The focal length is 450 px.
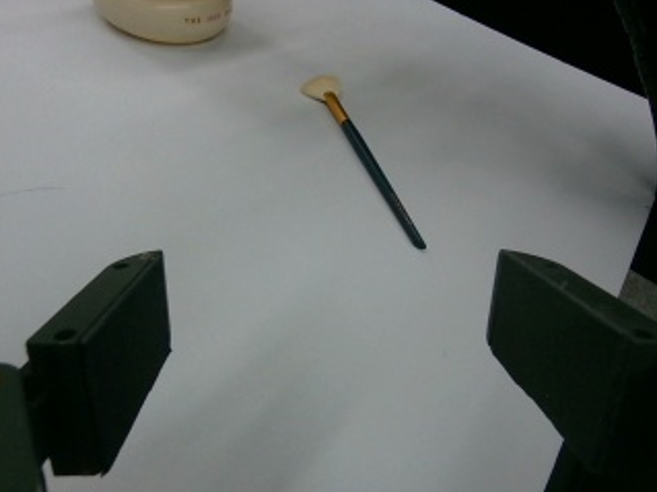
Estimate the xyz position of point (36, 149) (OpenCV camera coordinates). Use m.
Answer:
(-0.148, -0.049, 0.213)

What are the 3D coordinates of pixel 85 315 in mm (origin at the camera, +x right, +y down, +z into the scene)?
(-39, 11, 68)

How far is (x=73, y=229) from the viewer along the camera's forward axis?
0.188m

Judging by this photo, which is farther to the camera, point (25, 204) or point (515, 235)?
point (515, 235)

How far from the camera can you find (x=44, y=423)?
0.062 m

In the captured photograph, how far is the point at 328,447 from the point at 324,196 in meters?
0.135

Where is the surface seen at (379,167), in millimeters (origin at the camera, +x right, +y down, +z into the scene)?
(31, -47, 272)

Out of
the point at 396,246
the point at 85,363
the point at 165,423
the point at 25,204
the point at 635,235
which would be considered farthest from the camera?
the point at 635,235

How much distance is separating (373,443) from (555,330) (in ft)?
0.337

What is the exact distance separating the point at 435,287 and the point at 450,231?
0.150 feet

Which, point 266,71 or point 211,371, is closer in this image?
point 211,371

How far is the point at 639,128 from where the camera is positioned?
425 millimetres

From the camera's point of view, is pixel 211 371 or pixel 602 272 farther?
pixel 602 272

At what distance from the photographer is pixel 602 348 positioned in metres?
0.073

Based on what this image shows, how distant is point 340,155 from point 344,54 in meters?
0.142

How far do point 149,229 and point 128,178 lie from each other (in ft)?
0.121

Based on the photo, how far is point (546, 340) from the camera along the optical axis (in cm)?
8.6

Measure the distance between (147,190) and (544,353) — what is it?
0.190 m

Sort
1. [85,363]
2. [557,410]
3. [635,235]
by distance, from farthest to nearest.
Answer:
[635,235] > [557,410] > [85,363]

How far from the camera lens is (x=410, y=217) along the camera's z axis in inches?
10.22

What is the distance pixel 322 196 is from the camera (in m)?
0.250

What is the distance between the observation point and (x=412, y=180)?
0.283 meters

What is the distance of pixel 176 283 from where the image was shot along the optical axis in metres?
0.186
